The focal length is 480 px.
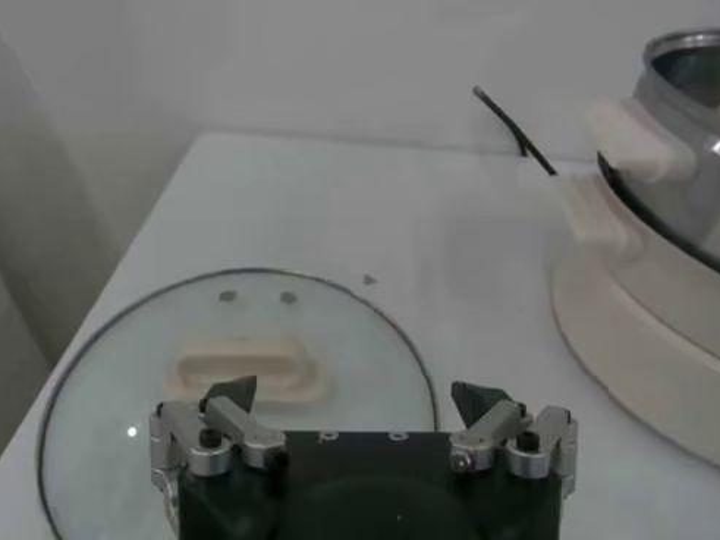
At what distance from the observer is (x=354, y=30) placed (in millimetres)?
574

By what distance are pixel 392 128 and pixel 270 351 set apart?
42.4 centimetres

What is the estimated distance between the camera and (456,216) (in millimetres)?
562

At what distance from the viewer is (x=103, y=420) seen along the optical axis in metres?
0.332

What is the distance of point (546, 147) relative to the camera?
67.9cm

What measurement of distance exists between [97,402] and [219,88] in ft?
1.420

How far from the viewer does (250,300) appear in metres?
0.425

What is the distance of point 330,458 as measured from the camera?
0.152m

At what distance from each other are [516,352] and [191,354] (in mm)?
269

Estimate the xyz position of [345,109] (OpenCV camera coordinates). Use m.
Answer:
(-0.021, -0.212, 0.639)

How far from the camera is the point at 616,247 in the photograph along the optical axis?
336mm

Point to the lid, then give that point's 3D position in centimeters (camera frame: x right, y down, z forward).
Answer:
(242,360), at (-8.1, 6.2, 32.5)

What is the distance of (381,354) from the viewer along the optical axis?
1.317 ft

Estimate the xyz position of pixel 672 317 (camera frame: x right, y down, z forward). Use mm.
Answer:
(207, 32, 332)

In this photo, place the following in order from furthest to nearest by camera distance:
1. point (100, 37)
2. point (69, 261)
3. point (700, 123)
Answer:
point (69, 261) → point (100, 37) → point (700, 123)

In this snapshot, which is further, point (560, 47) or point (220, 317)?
point (560, 47)

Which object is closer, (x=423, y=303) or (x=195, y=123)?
(x=423, y=303)

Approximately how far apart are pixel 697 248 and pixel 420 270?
23.5cm
